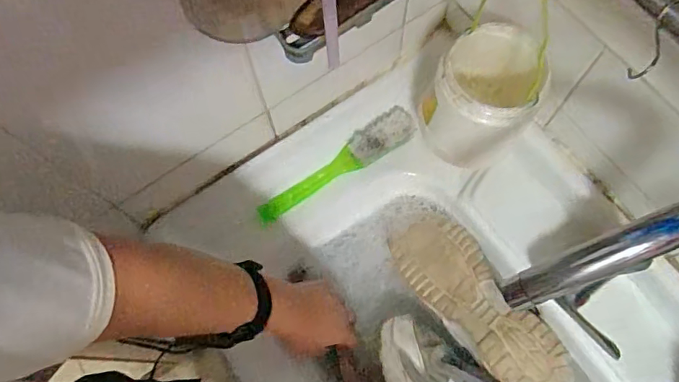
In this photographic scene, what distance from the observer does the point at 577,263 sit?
30.1 cm

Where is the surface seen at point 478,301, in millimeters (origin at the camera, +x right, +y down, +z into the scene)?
(174, 138, 649)

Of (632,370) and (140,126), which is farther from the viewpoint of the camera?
(632,370)

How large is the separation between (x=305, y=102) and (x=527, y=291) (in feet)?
1.286

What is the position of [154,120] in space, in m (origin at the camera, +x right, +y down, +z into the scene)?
(-0.181, -0.069, 0.498)

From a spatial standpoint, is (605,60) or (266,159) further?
(266,159)

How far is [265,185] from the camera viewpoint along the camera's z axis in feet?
2.186

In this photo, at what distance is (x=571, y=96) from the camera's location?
0.569 m

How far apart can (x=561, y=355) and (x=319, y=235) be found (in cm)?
33.3

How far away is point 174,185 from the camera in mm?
598

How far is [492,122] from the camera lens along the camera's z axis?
1.650ft

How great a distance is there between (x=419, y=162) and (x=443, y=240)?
109 millimetres

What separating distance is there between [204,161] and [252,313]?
211mm

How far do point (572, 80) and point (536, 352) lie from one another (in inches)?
12.61

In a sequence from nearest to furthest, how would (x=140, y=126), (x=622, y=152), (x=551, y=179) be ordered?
(x=140, y=126)
(x=622, y=152)
(x=551, y=179)

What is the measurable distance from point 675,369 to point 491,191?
283 mm

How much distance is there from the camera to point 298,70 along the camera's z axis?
22.87 inches

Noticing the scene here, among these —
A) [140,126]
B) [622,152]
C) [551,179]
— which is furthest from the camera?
[551,179]

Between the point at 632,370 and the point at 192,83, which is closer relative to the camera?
the point at 192,83

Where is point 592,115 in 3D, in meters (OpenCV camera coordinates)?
(0.277, -0.083, 0.568)

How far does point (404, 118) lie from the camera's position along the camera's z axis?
694mm

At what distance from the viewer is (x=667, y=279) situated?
0.575 m

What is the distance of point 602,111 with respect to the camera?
0.556 meters
